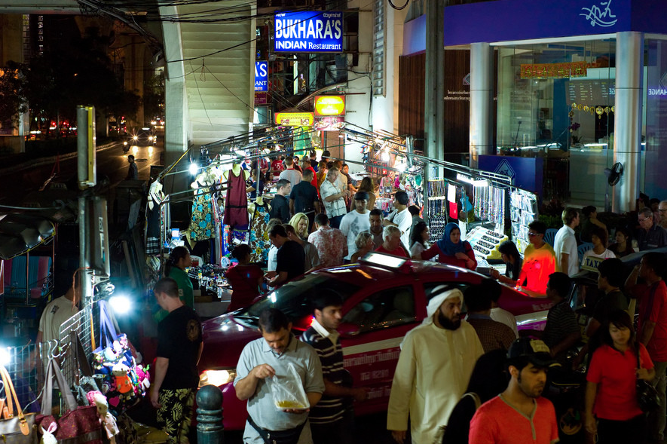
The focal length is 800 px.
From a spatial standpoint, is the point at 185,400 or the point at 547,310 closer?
the point at 185,400

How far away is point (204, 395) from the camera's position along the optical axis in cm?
543

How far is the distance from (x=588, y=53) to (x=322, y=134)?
8.83m

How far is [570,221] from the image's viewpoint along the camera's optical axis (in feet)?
34.7

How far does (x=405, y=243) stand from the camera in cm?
1367

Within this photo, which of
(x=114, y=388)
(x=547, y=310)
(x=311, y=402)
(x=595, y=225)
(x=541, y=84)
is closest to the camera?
(x=311, y=402)

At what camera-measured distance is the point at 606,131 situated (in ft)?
76.2

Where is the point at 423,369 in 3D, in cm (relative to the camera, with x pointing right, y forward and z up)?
(60, 525, -97)

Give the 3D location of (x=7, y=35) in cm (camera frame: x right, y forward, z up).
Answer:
(-2457, 5969, 1410)

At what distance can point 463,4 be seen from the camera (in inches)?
815

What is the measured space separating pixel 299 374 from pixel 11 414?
6.37ft

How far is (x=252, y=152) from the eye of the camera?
1909 centimetres

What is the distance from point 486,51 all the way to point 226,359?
1547cm

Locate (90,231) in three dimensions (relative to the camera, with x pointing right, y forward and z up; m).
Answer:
(-2.02, 6.58, -0.07)

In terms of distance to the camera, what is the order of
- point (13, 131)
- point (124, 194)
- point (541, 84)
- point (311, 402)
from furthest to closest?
1. point (13, 131)
2. point (541, 84)
3. point (124, 194)
4. point (311, 402)

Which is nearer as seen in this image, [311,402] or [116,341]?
[311,402]

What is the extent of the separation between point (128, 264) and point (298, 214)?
2.54 meters

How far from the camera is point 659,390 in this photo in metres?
7.31

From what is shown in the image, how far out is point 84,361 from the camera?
6184mm

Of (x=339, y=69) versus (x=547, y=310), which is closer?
(x=547, y=310)

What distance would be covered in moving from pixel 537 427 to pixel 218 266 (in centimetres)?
989

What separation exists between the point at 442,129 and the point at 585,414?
10.4 m

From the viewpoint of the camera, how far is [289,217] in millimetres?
14204
